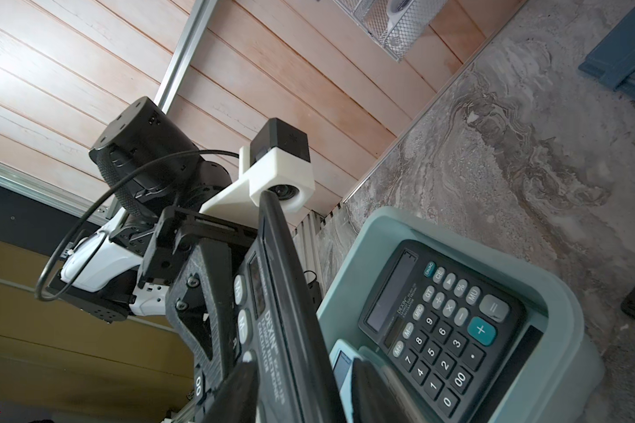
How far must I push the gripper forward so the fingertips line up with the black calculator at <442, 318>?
The black calculator at <442, 318> is 14.7 cm ahead.
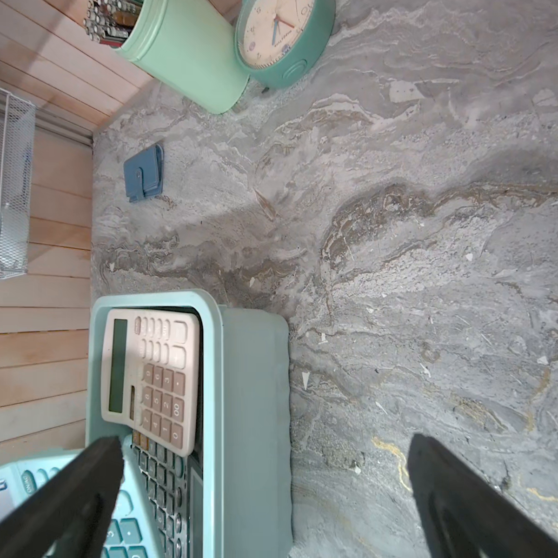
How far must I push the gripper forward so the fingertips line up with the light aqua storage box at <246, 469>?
The light aqua storage box at <246, 469> is 11.3 cm ahead.
